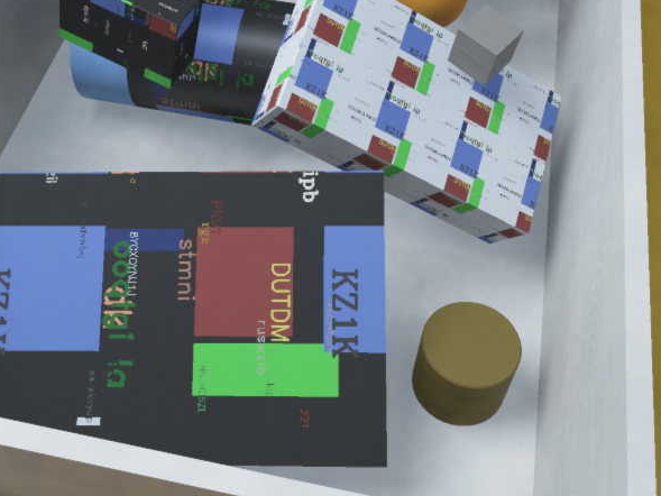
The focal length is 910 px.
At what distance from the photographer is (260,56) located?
58.7 centimetres

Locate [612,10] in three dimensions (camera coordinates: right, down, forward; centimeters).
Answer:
(15.9, -13.4, 51.6)

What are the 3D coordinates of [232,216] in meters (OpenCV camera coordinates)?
(-0.052, -0.017, 0.483)

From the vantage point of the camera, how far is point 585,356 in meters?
0.435

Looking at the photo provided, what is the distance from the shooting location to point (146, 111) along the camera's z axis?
0.660 metres

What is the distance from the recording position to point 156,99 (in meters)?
0.616

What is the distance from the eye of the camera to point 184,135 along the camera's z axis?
2.125 feet

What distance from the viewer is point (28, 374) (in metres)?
0.469

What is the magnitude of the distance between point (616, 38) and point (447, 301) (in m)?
0.186

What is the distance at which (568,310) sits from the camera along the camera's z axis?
49.3 cm

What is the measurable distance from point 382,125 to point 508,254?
146 mm

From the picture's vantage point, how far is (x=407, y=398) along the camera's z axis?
1.749 ft

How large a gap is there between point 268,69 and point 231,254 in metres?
0.162

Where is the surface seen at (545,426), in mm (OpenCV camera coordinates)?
(116, 97, 499)

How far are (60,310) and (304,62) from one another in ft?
0.612

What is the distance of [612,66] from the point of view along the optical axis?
0.489 metres
